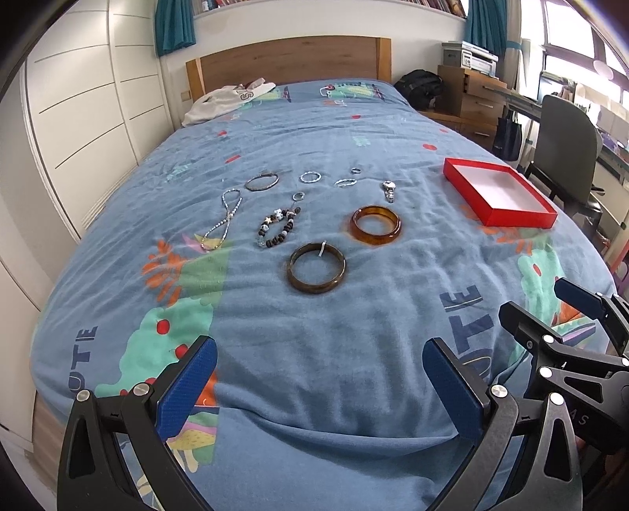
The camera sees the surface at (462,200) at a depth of 38.2cm.
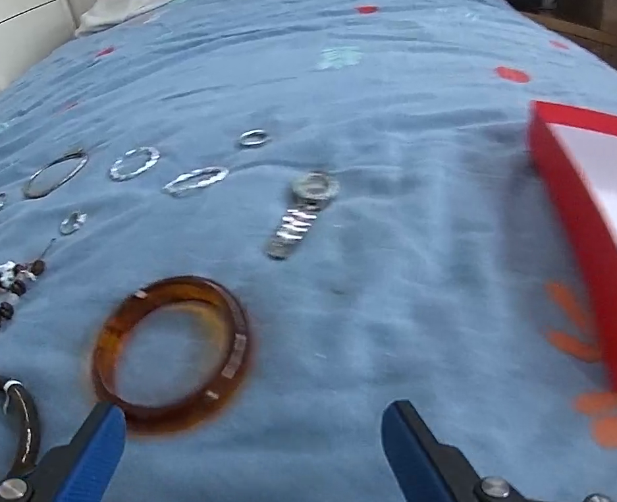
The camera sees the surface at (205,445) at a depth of 13.2cm.
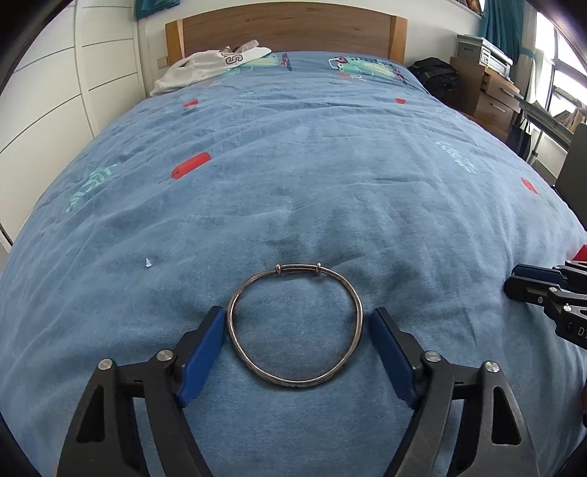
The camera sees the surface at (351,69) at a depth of 76.0cm.
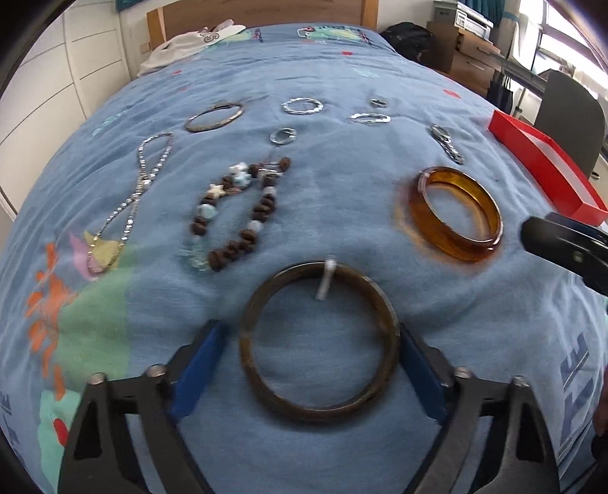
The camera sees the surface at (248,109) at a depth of 21.0cm.
